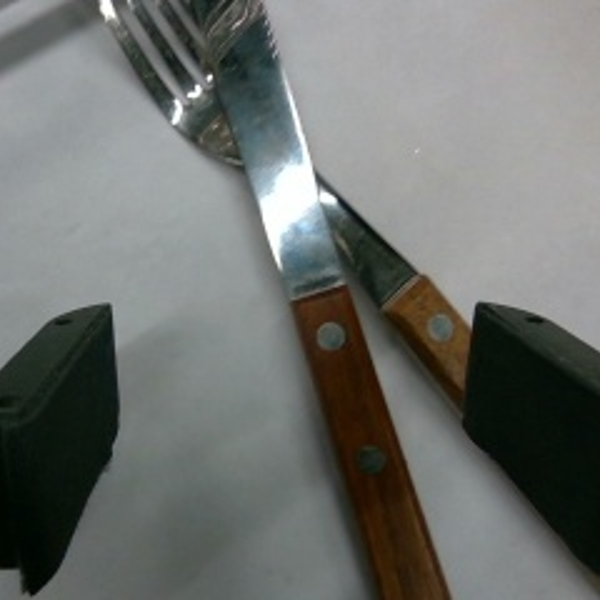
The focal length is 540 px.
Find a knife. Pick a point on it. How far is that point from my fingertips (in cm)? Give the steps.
Where the fingertips would meet: at (299, 331), depth ≈ 11.2 cm
Knife: at (241, 46), depth ≈ 12.4 cm
Forward = object depth − fingertip depth = 12.4 − 11.2 = 1.2 cm
Right of the fingertips ≈ -1.2 cm
Down from the fingertips ≈ -6.5 cm
Total distance = √(forward² + right² + down²) = √(1.2² + (-1.2)² + (-6.5)²) = 6.7 cm
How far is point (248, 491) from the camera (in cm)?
12.0
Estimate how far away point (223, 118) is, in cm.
12.4
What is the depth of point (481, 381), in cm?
9.0
